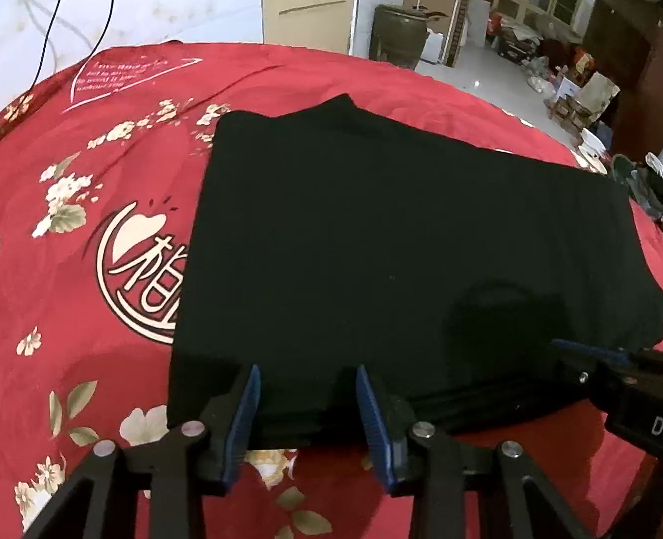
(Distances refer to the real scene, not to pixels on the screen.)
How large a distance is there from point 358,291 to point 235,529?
12.1cm

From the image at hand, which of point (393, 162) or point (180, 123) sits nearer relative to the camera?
point (393, 162)

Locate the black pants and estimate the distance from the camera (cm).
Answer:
(385, 257), 14.9 cm

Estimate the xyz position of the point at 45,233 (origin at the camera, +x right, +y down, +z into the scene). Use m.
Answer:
(-0.205, -0.031, 0.147)

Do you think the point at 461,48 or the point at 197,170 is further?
the point at 461,48

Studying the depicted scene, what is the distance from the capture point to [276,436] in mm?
107

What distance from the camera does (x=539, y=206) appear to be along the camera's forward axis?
0.622ft

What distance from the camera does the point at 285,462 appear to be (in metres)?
0.106

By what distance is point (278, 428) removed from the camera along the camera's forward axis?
0.108 meters

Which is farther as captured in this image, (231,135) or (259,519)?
(231,135)

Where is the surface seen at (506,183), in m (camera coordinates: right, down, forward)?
(0.132, -0.065, 0.196)

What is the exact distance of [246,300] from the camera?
0.429 ft

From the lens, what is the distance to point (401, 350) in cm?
12.7

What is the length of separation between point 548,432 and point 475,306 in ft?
0.285

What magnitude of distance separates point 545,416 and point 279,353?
14.7 cm

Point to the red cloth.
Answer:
[37,267]

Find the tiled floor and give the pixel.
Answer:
(475, 73)

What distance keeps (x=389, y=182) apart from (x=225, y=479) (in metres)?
0.167

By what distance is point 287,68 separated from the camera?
287mm

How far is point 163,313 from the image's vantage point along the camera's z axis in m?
0.133
